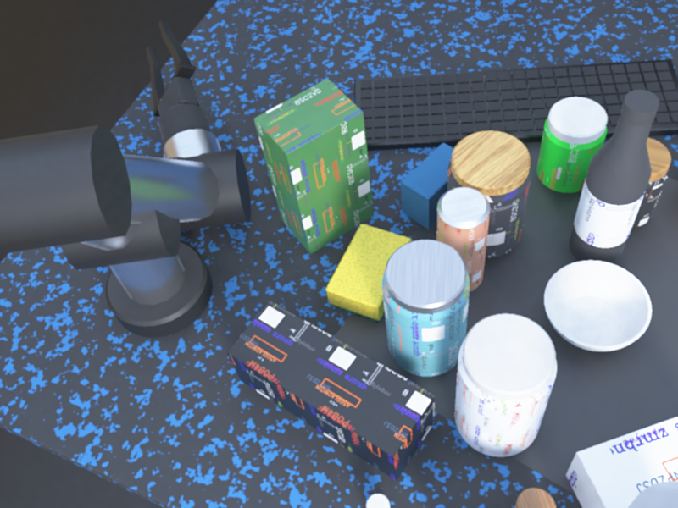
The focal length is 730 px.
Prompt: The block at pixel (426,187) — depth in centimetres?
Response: roughly 85.5 centimetres

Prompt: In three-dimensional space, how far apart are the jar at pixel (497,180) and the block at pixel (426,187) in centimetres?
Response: roughly 11.3 centimetres

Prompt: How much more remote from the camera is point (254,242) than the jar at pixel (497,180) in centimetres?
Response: roughly 15.2 centimetres

